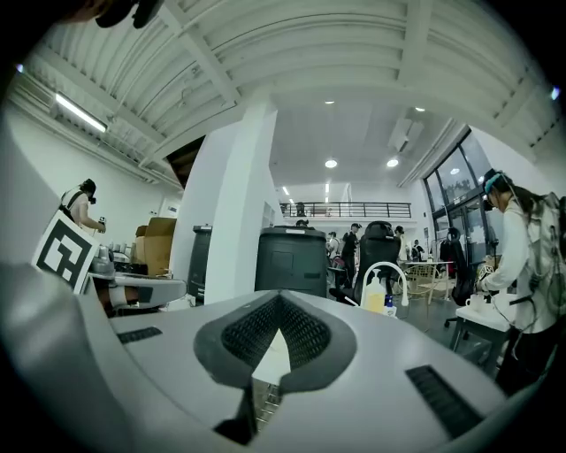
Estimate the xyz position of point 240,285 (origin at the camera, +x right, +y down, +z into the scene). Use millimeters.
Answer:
(-235, 343, 704)

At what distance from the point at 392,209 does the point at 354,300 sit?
247.40 inches

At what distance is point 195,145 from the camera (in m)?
2.103

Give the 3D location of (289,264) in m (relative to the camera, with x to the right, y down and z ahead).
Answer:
(0.051, 0.275, 0.917)

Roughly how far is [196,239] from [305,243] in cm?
102.3

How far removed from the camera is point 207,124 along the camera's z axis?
141.1 cm

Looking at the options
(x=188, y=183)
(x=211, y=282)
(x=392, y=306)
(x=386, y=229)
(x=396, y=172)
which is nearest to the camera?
(x=392, y=306)

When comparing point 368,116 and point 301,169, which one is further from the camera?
point 301,169

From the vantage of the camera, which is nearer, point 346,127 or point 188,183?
point 188,183

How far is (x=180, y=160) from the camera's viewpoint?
2.290m

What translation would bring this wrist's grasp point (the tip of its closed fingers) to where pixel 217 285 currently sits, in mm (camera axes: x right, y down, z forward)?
(-362, 288, 567)

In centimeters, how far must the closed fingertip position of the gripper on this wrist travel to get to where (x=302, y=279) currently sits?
86.3

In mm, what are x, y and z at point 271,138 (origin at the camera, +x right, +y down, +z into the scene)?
(-103, -791, 1091)

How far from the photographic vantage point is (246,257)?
2.517 ft

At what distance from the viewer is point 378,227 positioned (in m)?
1.033

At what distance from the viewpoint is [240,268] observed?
27.66 inches

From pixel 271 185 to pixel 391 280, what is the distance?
10.722 feet

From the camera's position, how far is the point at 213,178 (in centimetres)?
149.1

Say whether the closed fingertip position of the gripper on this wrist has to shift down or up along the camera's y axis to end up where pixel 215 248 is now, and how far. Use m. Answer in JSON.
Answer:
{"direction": "down", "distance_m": 0.083}

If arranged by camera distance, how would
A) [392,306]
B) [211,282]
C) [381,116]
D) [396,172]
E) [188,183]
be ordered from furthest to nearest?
[396,172]
[381,116]
[188,183]
[211,282]
[392,306]

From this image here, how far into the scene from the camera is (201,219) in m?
1.383

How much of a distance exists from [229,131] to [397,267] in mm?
2296

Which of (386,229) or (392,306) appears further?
(386,229)

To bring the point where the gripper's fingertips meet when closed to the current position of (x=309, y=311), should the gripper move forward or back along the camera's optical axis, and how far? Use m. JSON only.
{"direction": "back", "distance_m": 0.036}

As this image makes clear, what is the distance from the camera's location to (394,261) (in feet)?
3.396

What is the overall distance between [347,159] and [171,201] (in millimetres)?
6751

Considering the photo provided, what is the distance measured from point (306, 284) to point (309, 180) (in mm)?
6361
